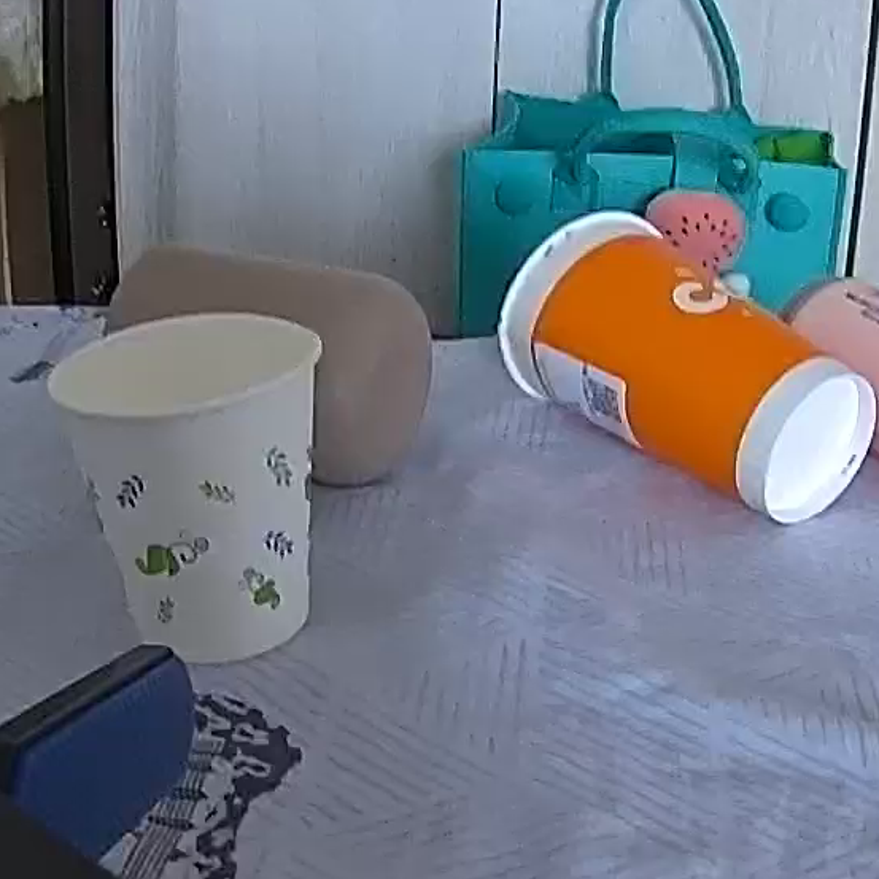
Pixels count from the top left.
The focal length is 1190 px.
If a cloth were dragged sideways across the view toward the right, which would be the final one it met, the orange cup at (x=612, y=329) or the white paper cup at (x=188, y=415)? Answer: The orange cup
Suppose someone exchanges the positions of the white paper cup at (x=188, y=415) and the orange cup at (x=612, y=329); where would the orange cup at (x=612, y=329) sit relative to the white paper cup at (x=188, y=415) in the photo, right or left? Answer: Left
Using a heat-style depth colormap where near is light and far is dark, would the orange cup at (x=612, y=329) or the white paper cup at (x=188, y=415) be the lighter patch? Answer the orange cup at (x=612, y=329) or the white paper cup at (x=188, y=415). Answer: The white paper cup
